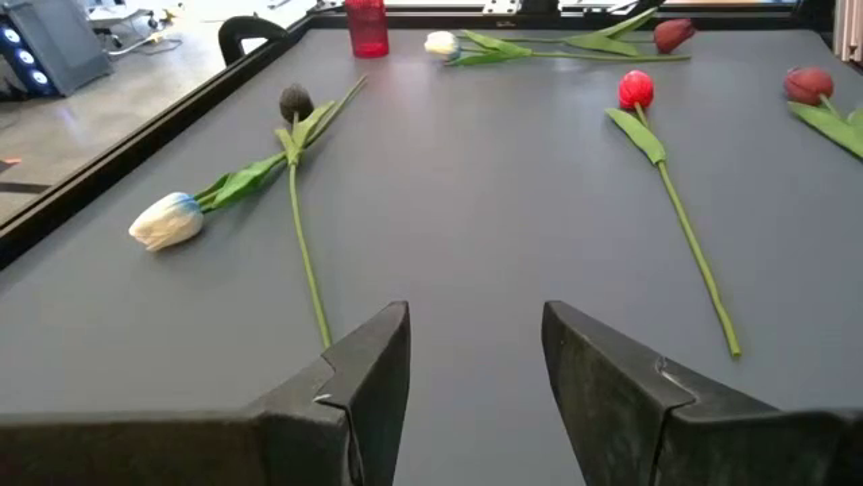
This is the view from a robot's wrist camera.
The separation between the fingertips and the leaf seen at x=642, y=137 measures 35.4 cm.
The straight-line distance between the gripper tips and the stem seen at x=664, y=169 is 32.3 cm.
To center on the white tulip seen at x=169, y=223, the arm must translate left.
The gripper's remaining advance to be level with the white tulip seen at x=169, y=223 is 19.8 cm.
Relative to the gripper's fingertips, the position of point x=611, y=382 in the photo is lower.
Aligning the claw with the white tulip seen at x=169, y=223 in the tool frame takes 20.1 cm left and 3.4 cm down.
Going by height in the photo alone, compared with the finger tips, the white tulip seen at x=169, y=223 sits higher.
